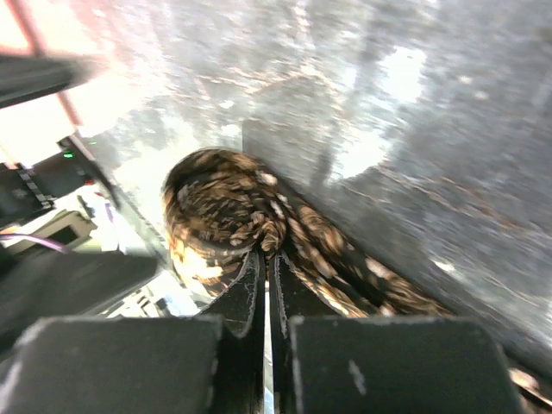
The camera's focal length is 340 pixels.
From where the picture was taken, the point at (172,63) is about 14.6cm away.
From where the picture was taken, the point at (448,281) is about 9.8cm away.
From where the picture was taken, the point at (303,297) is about 8.9cm away.
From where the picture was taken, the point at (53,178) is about 47.9cm away.
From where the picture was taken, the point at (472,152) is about 7.1cm away.
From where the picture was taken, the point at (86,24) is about 19.6cm away.
